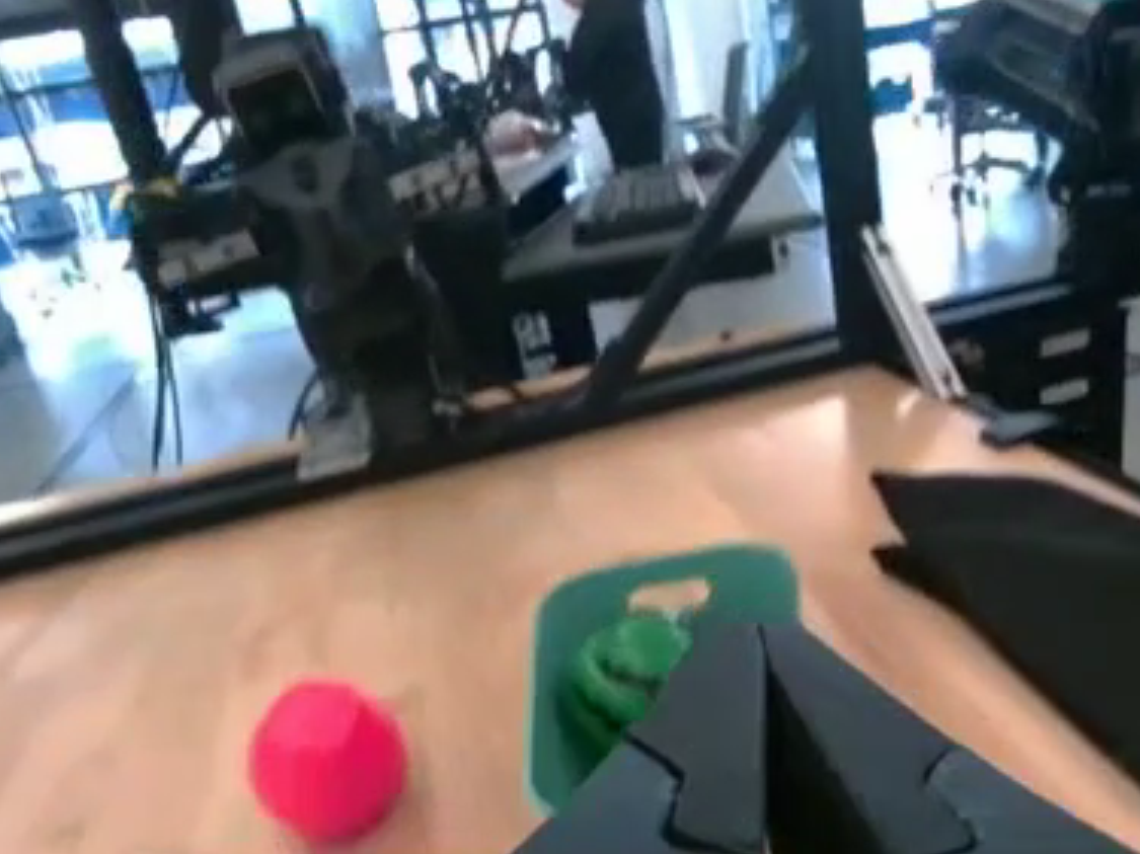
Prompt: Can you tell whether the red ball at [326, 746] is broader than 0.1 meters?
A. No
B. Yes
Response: A

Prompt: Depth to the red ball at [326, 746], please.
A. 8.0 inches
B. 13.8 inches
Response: B

